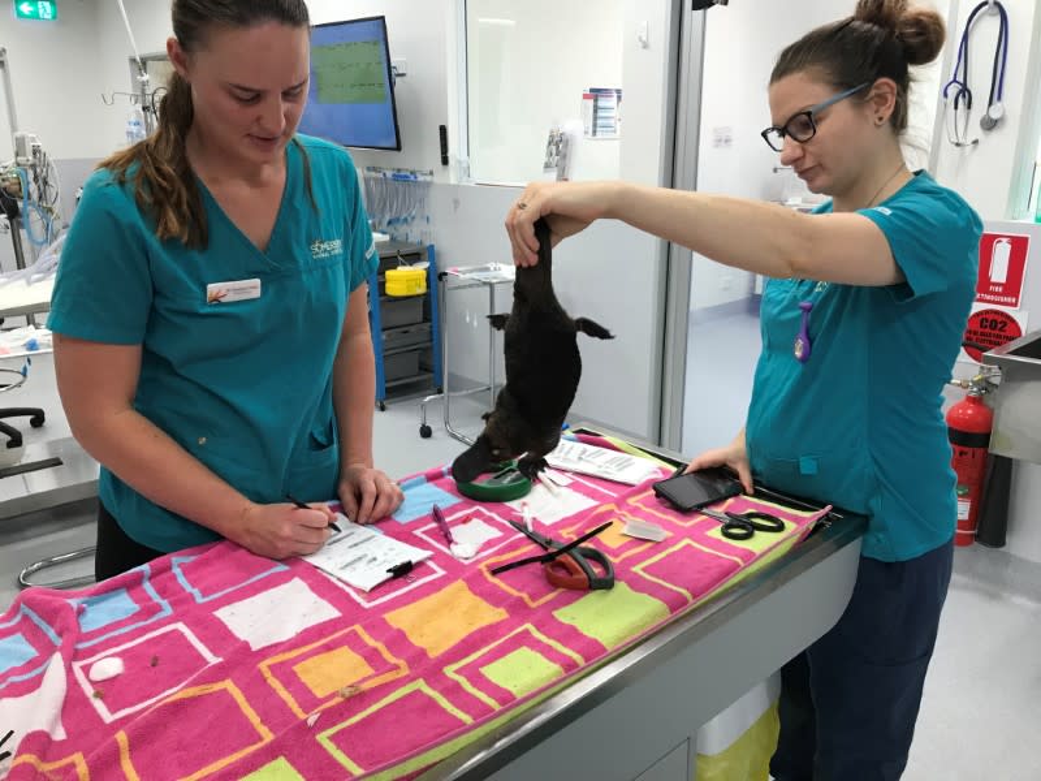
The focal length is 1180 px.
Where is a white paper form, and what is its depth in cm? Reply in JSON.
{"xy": [363, 555], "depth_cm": 147.0}
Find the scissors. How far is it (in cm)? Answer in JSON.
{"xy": [567, 561], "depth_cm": 142.4}
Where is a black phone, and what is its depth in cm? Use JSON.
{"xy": [696, 488], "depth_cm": 162.4}
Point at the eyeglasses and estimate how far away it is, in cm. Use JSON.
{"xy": [803, 123], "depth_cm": 142.3}
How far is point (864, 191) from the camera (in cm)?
146.5
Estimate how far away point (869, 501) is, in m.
1.51
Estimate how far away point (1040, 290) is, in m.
2.58
